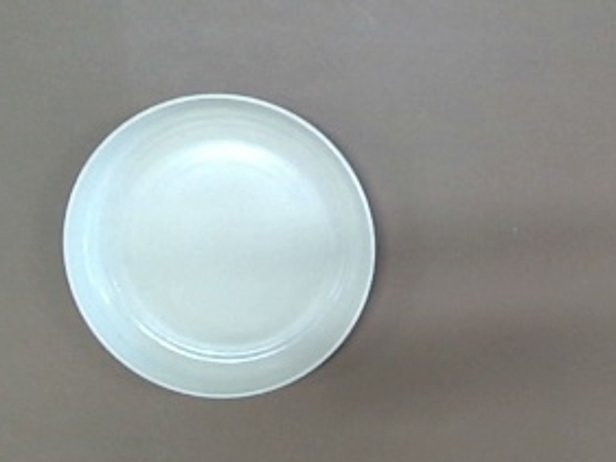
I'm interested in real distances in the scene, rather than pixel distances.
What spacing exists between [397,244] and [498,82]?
12.6cm

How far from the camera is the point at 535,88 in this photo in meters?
0.538

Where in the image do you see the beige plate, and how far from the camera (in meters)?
(218, 246), 0.572 meters

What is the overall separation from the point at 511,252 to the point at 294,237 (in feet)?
0.474

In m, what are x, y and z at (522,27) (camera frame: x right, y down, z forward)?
(0.139, -0.132, 0.533)

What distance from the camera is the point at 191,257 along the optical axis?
0.574 meters

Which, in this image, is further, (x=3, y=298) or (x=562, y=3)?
(x=3, y=298)

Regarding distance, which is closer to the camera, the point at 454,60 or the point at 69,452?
the point at 454,60

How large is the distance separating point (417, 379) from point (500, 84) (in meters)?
0.206

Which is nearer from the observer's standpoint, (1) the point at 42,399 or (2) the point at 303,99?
(2) the point at 303,99

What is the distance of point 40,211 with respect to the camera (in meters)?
0.584

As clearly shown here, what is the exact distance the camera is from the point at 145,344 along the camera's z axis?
578 mm

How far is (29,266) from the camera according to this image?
1.939 ft

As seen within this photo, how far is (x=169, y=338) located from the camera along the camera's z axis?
0.581m

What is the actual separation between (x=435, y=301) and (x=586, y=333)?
105 mm

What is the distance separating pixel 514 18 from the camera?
53.3 centimetres

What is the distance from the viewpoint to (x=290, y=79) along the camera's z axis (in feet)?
1.817

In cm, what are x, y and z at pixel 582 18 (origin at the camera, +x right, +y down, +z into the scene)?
(17.7, -13.8, 52.8)
